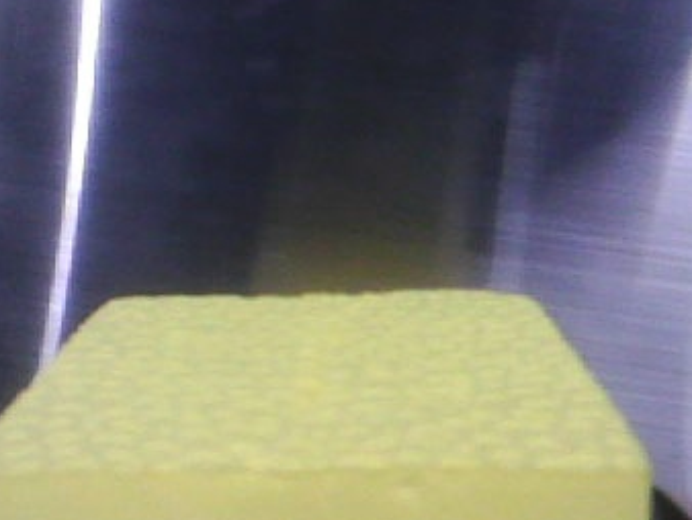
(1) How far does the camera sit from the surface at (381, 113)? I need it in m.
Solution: Depth: 0.185m.
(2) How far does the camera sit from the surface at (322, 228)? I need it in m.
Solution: Depth: 0.183m.
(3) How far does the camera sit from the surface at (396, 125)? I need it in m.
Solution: Depth: 0.181m.
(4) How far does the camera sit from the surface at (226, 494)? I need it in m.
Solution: Depth: 0.074m.
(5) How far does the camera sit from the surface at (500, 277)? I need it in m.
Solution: Depth: 0.176m.
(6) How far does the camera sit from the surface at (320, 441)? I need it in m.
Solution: Depth: 0.078m.
